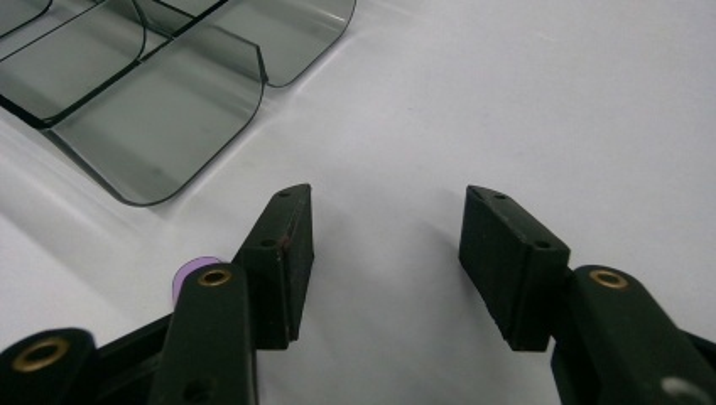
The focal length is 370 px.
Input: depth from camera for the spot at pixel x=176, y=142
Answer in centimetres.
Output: 12.7 centimetres
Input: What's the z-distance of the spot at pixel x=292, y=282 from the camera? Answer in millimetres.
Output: 70 millimetres
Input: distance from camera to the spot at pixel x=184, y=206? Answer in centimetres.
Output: 11.6 centimetres
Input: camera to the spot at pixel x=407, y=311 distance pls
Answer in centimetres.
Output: 10.0 centimetres
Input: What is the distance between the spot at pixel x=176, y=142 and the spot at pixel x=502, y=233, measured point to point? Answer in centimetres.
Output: 11.0 centimetres
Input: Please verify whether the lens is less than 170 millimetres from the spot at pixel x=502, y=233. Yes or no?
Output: Yes
